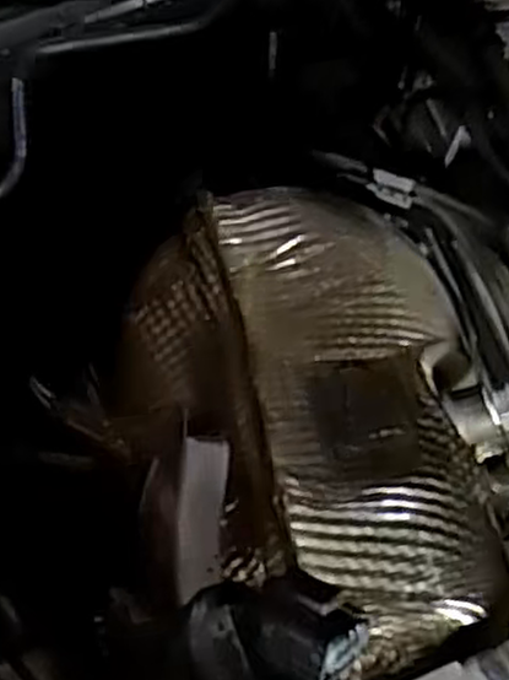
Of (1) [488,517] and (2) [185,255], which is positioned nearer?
(1) [488,517]

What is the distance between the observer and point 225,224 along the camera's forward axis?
404mm

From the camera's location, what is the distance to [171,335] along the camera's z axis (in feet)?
1.323

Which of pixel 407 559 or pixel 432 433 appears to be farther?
pixel 432 433

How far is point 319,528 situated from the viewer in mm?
300

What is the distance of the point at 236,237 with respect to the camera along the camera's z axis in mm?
402

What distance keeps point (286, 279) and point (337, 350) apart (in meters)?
0.043

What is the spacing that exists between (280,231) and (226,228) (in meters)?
0.023

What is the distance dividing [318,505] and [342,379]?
0.202 feet

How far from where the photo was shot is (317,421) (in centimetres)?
33.5

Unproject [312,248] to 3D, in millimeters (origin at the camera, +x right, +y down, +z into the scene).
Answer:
(24, -38, 398)

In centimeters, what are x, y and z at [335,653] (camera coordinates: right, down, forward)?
(2.2, 8.5, 25.4)

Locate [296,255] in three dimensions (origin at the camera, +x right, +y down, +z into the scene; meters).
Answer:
(0.017, -0.035, 0.395)

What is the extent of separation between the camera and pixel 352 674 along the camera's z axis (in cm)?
27.8

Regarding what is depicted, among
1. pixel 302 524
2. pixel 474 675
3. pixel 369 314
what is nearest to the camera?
pixel 474 675

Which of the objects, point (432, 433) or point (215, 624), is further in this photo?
point (432, 433)

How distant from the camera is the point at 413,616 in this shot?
28.4cm

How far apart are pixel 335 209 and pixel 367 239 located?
23 millimetres

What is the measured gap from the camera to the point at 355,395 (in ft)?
1.134

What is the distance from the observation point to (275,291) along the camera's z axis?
38.5cm

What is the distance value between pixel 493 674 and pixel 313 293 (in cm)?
16.9

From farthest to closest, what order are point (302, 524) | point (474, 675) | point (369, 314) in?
point (369, 314) > point (302, 524) > point (474, 675)
